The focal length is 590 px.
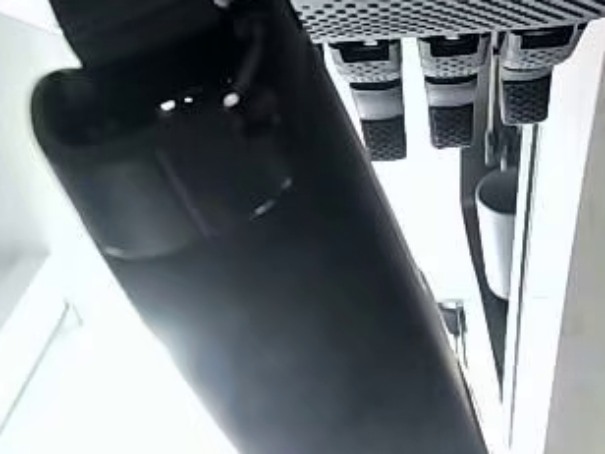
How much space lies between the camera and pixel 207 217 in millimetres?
65

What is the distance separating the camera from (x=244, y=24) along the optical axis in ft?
0.21

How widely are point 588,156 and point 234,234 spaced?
176 millimetres

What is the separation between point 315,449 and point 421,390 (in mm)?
16

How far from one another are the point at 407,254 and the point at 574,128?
16.2 cm

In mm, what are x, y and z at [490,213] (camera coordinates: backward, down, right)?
(-466, -11, 153)

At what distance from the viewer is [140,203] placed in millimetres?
64

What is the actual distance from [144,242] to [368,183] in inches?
1.07

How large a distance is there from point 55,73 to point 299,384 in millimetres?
45

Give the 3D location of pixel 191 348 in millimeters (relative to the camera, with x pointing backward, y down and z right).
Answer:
(-72, 14, -13)

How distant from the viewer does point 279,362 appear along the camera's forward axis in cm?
7.3

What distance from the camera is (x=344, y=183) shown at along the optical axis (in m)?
0.07

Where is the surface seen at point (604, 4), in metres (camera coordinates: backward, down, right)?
(-0.077, -0.031, 0.042)

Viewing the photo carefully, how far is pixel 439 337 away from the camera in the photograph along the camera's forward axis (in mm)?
83

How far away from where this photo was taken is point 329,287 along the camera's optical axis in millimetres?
71

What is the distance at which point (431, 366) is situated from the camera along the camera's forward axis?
0.08 meters

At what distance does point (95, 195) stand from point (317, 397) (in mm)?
36

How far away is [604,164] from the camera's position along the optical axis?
0.664ft
